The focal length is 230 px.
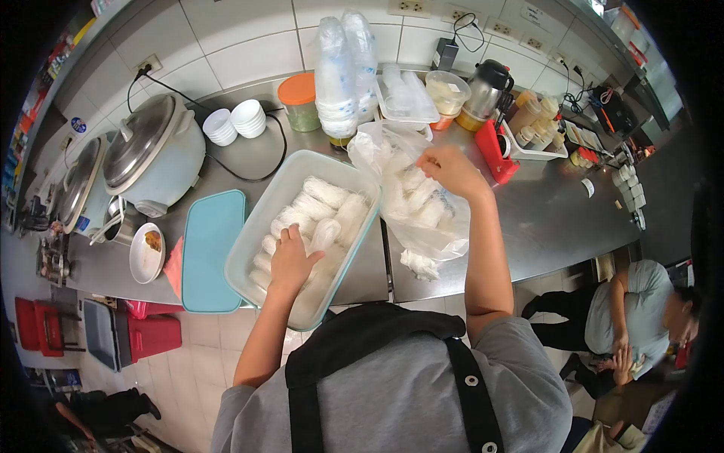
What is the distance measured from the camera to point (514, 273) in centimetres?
60.0

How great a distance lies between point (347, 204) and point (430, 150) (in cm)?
24.7

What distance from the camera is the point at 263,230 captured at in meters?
0.52

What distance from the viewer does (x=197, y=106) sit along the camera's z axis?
559 millimetres

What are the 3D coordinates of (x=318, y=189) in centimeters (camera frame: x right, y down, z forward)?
(-9.5, -12.0, 59.0)

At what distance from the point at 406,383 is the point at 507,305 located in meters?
0.23

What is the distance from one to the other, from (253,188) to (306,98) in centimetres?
31.2

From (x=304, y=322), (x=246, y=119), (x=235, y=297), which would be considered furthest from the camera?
(x=246, y=119)

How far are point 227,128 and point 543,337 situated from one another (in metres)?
1.79

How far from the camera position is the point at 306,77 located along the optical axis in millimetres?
566

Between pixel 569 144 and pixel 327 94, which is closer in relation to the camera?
pixel 327 94

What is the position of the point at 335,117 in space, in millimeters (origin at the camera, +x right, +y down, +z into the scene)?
(-47, -283, 504)

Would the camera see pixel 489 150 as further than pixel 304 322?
Yes

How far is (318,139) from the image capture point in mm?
731

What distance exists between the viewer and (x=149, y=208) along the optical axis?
1.656 ft

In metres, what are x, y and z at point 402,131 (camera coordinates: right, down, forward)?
(0.111, -0.242, 0.497)

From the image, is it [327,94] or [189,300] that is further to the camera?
[189,300]

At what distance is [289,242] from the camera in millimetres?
416

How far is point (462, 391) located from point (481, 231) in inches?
8.74

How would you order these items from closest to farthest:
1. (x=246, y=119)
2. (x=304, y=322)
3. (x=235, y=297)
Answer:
1. (x=304, y=322)
2. (x=235, y=297)
3. (x=246, y=119)

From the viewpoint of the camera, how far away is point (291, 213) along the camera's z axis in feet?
1.86

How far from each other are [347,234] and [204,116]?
2.065ft

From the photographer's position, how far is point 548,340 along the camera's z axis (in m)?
0.93
